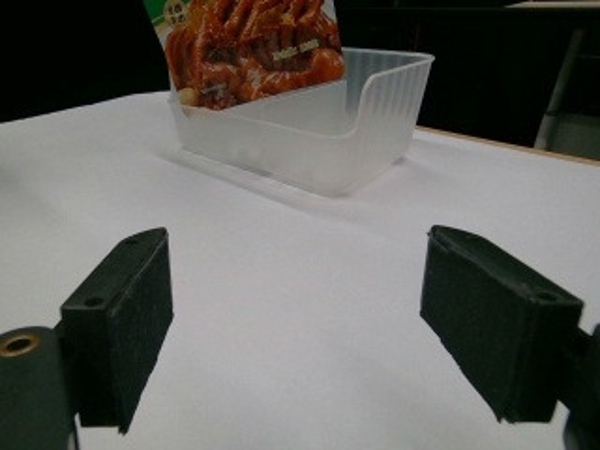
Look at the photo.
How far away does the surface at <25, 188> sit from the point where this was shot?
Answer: ~13.6 in
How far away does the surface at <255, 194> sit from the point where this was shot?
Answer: ~13.4 in
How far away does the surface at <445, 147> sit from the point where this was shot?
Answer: ~17.2 in
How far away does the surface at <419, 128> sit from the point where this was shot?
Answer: ~19.6 in
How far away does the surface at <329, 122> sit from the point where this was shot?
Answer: ~16.4 in
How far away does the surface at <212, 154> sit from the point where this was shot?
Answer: ~15.9 in
